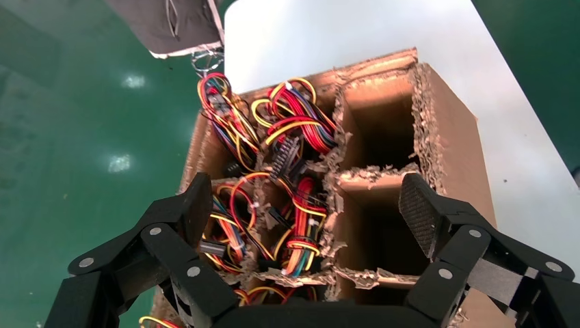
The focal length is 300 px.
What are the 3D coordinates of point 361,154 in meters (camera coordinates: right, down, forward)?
(0.086, -0.015, 0.361)

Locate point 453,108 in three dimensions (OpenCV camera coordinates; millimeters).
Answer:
(158, -57, 286)

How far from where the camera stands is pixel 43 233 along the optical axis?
5.841 ft

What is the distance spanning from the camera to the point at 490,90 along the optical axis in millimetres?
513

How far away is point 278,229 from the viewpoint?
328 mm

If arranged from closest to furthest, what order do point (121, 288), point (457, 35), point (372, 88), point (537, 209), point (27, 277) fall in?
point (121, 288)
point (372, 88)
point (537, 209)
point (457, 35)
point (27, 277)

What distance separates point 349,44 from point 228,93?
0.464m

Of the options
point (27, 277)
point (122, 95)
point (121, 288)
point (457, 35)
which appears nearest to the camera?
point (121, 288)

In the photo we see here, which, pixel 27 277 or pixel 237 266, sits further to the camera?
pixel 27 277

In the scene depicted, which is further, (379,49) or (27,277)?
(27,277)

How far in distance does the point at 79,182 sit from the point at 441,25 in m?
2.092

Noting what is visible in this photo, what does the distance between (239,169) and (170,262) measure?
0.949 ft

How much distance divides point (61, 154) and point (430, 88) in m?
2.426

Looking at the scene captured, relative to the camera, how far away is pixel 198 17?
1353 millimetres

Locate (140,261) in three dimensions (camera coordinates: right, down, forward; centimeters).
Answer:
(-5.0, 3.2, 10.0)

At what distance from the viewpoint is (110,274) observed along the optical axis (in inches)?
3.62

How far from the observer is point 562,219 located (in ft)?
1.342

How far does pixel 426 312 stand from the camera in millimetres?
72

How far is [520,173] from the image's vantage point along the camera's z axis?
450 millimetres

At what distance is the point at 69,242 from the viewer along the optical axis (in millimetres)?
1698

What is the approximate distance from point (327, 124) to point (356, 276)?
146mm

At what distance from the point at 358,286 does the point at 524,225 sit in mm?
339

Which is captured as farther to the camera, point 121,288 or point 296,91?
point 296,91
